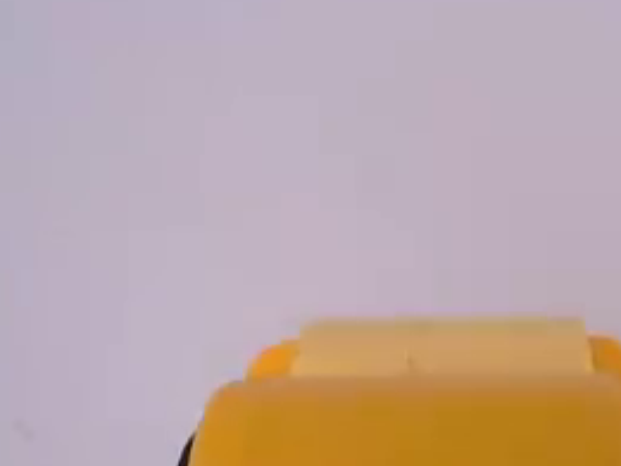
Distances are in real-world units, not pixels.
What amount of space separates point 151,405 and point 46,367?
24 mm

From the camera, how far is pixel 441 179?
0.207 meters

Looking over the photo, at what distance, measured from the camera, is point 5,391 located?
20.4 cm

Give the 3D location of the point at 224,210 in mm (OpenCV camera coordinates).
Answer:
(-18, -5, 211)

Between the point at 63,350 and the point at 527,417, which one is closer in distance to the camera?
the point at 527,417

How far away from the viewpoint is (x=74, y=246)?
8.34 inches

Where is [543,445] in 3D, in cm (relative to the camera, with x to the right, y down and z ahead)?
(2.1, 1.9, 8.1)

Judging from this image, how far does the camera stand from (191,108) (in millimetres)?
219

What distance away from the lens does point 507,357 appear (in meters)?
0.101

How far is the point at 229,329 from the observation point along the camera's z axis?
0.664ft

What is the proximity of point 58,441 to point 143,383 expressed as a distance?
2.1cm

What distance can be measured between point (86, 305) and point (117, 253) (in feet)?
0.043

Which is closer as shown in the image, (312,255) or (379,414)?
(379,414)

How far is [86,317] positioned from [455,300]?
7.9 centimetres

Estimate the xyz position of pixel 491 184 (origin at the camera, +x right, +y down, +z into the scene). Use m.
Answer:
(0.040, -0.011, 0.206)

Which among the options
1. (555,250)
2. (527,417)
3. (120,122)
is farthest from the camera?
(120,122)

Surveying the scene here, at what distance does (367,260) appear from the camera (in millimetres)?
204

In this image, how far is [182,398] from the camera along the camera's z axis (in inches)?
7.83

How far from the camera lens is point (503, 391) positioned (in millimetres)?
85

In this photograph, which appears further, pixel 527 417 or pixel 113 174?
pixel 113 174

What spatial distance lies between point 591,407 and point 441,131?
13.3 centimetres

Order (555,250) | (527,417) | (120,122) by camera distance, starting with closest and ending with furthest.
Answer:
1. (527,417)
2. (555,250)
3. (120,122)
